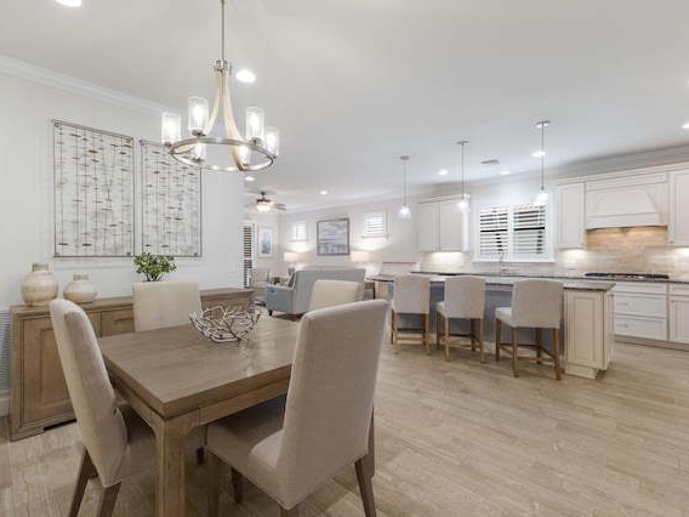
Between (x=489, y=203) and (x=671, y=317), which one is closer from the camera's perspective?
(x=671, y=317)

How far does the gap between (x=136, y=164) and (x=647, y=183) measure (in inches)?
247

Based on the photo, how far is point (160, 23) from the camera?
2087 millimetres

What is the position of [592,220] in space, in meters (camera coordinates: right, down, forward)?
(3.64, -0.56, 5.06)

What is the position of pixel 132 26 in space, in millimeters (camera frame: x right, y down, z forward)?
(-1356, -1484, 2106)

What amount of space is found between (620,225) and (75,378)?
6.09 m

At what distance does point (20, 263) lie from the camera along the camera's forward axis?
251cm

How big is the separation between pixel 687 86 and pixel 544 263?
10.4 ft

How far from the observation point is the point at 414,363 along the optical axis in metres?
3.82

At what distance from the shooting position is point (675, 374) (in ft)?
11.6

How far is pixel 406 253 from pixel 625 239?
367cm

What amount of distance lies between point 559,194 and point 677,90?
7.90 ft

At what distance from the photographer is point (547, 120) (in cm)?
366

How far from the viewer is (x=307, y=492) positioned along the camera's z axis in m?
1.18

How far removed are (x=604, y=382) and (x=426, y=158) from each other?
344 cm

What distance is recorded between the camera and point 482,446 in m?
2.20

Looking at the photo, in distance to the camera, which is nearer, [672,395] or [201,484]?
[201,484]

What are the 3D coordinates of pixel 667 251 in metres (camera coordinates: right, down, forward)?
(4.45, -0.09, 4.77)

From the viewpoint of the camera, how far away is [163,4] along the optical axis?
75.9 inches

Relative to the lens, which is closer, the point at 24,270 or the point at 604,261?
the point at 24,270

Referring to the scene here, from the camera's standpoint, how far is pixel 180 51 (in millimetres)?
2381

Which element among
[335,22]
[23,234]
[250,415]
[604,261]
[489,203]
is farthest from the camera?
[489,203]

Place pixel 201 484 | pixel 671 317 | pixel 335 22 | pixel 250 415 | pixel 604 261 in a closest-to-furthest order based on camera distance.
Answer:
pixel 250 415 < pixel 201 484 < pixel 335 22 < pixel 671 317 < pixel 604 261
